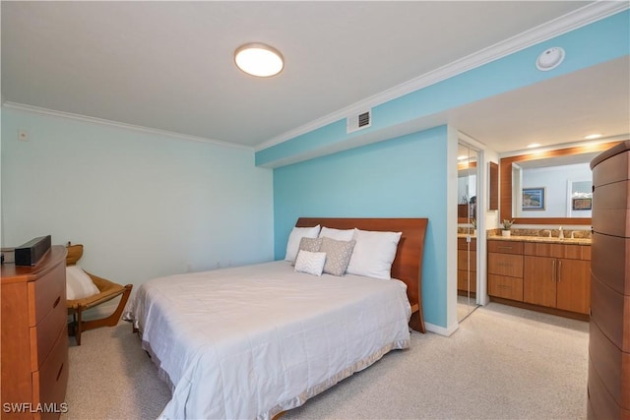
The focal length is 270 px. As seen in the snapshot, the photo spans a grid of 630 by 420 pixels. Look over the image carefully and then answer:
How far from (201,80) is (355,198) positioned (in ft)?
6.97

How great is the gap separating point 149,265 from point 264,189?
2.11m

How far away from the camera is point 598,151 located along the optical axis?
3.07 meters

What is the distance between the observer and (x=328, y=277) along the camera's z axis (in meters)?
2.61

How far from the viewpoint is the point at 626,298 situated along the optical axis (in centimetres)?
81

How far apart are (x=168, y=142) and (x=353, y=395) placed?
12.2 feet

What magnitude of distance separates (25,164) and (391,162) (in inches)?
157

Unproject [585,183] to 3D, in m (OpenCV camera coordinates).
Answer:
(3.33, -0.33, 3.27)

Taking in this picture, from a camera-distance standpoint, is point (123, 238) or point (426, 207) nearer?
point (426, 207)

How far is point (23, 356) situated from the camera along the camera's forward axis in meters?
1.10

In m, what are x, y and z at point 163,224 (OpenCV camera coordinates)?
(-2.10, 0.21, 3.69)

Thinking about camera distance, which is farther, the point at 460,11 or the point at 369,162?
the point at 369,162

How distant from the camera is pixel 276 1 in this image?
57.9 inches

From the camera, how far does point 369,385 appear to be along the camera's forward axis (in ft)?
6.21

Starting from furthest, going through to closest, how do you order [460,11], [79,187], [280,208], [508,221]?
1. [280,208]
2. [508,221]
3. [79,187]
4. [460,11]

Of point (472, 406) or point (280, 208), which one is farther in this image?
point (280, 208)

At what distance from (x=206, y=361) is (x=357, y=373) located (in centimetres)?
126

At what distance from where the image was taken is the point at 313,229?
11.5 feet

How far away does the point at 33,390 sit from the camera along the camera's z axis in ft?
3.69

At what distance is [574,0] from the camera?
1.46 meters

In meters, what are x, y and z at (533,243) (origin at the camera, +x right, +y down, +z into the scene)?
(2.62, 0.40, 3.20)

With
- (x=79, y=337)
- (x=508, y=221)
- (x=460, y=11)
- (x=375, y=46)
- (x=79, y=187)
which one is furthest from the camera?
(x=508, y=221)

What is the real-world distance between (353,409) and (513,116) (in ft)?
8.77
